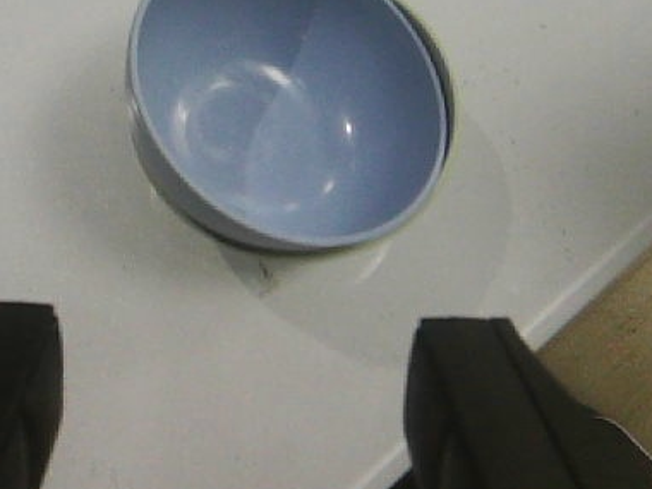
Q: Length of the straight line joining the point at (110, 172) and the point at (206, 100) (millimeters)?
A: 59
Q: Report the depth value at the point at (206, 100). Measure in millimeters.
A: 361
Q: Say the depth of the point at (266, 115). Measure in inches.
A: 14.7
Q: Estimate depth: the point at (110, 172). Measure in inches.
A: 14.9
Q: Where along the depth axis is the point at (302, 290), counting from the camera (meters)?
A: 0.377
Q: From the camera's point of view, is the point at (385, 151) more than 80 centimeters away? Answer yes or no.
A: No
